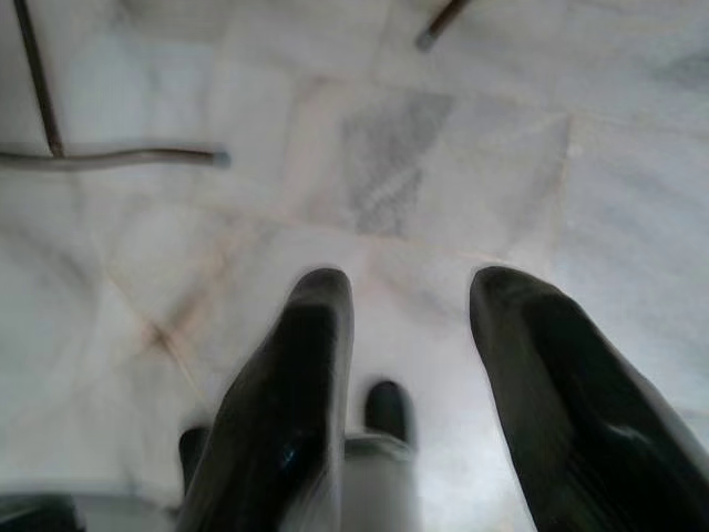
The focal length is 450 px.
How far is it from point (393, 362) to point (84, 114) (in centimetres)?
73.2

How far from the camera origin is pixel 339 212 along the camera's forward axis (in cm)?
70.4

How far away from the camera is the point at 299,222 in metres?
0.710

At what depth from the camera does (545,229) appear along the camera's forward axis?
0.658 metres

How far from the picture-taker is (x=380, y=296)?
0.672m

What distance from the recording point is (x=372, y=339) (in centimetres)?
66.3

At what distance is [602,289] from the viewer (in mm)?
634

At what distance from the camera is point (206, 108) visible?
2.670 feet

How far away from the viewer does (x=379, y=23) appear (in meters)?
0.777

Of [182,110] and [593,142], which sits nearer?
[593,142]

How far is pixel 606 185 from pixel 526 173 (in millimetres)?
114

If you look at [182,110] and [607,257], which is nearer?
[607,257]

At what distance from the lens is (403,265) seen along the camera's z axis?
0.676 m

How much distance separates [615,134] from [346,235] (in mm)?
431

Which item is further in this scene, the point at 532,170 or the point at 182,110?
the point at 182,110

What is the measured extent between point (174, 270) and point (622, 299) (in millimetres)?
675

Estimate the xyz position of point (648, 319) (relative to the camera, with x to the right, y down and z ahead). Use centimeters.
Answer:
(40.5, 8.0, 62.1)

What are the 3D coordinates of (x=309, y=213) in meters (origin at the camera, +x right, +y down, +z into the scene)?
(-0.072, -0.076, 0.711)

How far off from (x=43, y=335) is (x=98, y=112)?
415 mm

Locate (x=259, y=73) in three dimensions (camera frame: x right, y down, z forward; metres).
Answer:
(-0.173, -0.340, 0.812)

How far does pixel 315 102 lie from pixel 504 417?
0.750 metres
